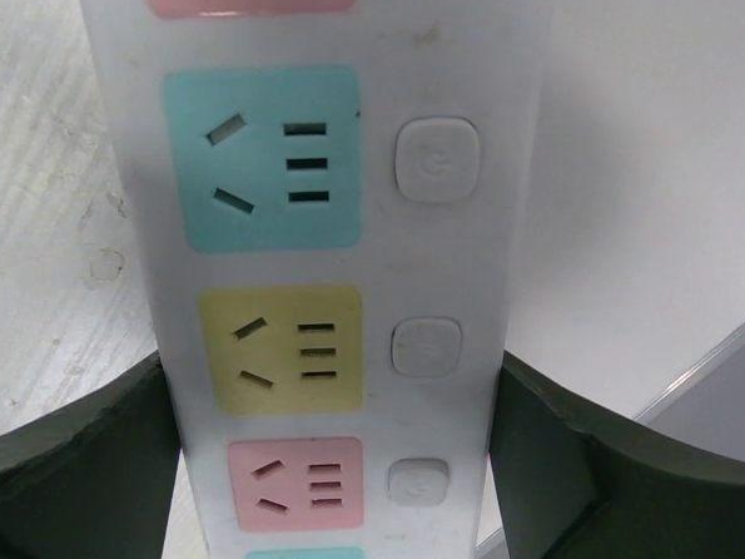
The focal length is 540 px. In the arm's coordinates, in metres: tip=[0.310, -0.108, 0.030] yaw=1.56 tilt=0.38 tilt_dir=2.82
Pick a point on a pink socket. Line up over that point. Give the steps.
Pink socket: pixel (296, 475)
Spot straight below the gripper: (337, 356)
Gap right in the picture ≈ -0.014 m
Gap up in the picture ≈ -0.010 m
Picture right, in the arm's axes = (cos(yaw), sin(yaw)) = (cos(1.56), sin(1.56)) = (0.011, 1.000)
Picture up, in the arm's axes = (-sin(yaw), cos(yaw)) = (-1.000, 0.011)
Move = gap right × picture right + gap up × picture up = -0.014 × (0.011, 1.000) + (-0.010) × (-1.000, 0.011) = (0.010, -0.014) m
Target = tip + move = (0.310, -0.108) + (0.010, -0.014) = (0.320, -0.122) m
Distance to move = √(0.010² + (-0.014)²) = 0.017 m
Lined up before the move (within 0.02 m)? 0.017 < 0.02, so yes
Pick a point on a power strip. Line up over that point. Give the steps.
Power strip: pixel (321, 108)
Spot straight below the gripper: (337, 356)
Gap right in the picture ≈ -0.006 m
Gap up in the picture ≈ 0.071 m
Picture right, in the arm's axes = (cos(yaw), sin(yaw)) = (cos(1.56), sin(1.56)) = (0.011, 1.000)
Picture up, in the arm's axes = (-sin(yaw), cos(yaw)) = (-1.000, 0.011)
Move = gap right × picture right + gap up × picture up = -0.006 × (0.011, 1.000) + 0.071 × (-1.000, 0.011) = (-0.071, -0.005) m
Target = tip + move = (0.310, -0.108) + (-0.071, -0.005) = (0.239, -0.113) m
Distance to move = √((-0.071)² + (-0.005)²) = 0.071 m
Lined up before the move (within 0.02 m)? 0.071 ≥ 0.02, so no
